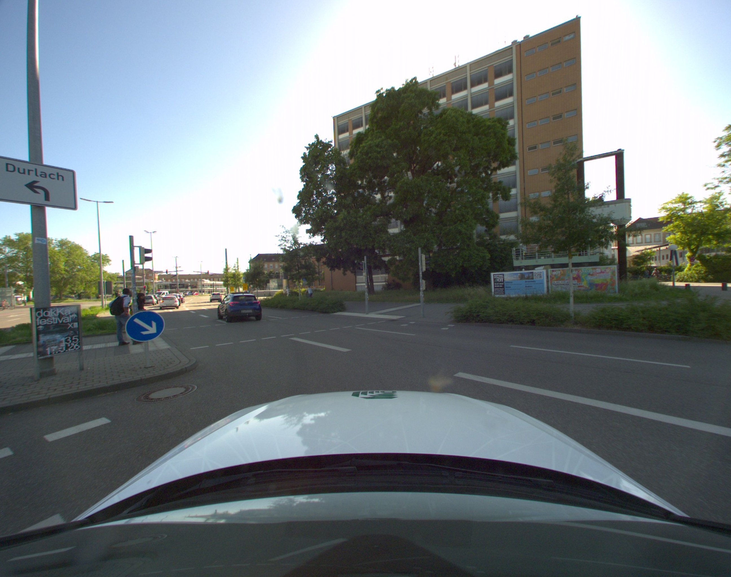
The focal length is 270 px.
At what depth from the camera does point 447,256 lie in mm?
22774

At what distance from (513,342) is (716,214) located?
42.1m

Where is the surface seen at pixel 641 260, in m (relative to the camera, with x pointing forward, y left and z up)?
(48.43, -47.95, 4.68)

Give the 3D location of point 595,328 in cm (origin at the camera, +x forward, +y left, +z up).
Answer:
(854, -702, -128)

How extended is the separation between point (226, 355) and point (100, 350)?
422cm

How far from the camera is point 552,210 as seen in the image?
938cm

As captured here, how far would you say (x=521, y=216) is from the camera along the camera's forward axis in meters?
11.1

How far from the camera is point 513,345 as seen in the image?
7033mm

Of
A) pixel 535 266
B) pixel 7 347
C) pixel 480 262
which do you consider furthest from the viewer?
pixel 480 262

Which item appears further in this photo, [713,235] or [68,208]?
[713,235]

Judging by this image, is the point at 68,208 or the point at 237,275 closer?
the point at 68,208

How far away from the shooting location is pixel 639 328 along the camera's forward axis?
7885mm

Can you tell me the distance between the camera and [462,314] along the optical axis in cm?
1126

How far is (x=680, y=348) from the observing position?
244 inches

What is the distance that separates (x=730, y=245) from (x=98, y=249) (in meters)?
72.3

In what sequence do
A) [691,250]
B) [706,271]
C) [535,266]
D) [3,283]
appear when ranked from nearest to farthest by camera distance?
[535,266] → [706,271] → [691,250] → [3,283]

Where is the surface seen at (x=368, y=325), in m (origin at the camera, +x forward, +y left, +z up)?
(12.04, 0.10, -1.68)

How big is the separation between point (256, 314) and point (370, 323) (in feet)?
21.0

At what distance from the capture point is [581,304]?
46.5ft

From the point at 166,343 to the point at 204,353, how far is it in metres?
2.71

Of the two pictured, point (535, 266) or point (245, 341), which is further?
point (535, 266)

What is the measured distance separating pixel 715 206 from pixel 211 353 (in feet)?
174

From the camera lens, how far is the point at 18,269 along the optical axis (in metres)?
73.7
